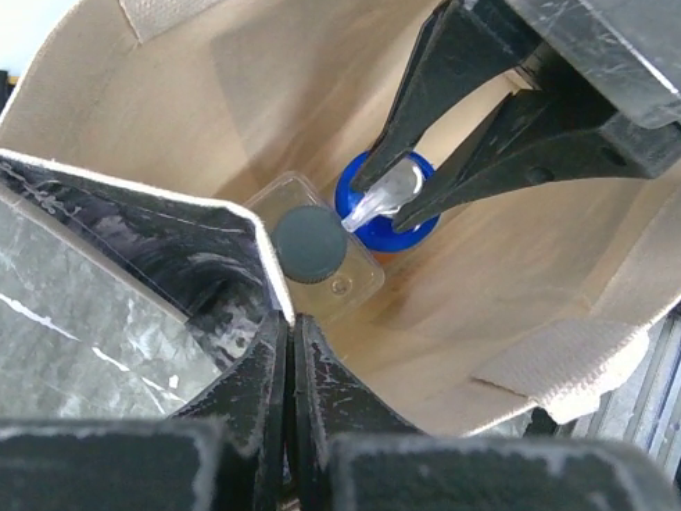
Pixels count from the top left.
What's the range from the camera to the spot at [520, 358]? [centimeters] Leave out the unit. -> 17.8
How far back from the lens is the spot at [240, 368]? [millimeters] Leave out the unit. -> 102
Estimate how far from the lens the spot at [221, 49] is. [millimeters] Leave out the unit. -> 207
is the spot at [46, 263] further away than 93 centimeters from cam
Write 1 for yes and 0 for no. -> 0
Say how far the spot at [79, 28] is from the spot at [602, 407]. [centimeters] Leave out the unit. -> 45.5
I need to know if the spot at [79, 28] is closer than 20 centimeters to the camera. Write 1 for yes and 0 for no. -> 1
